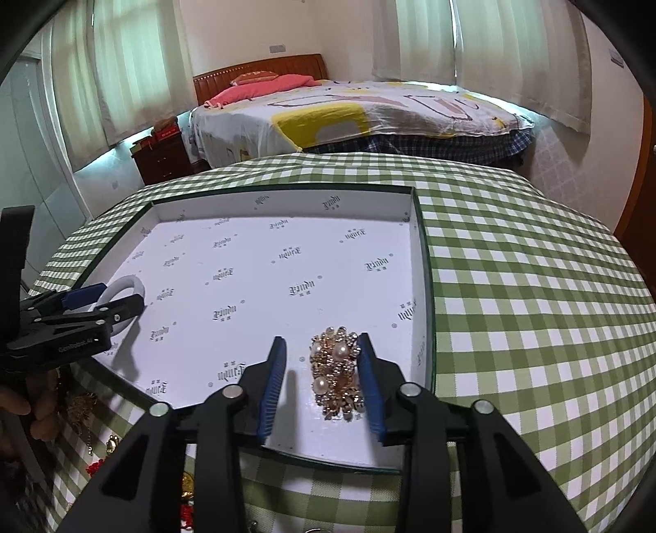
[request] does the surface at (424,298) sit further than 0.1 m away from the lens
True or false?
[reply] true
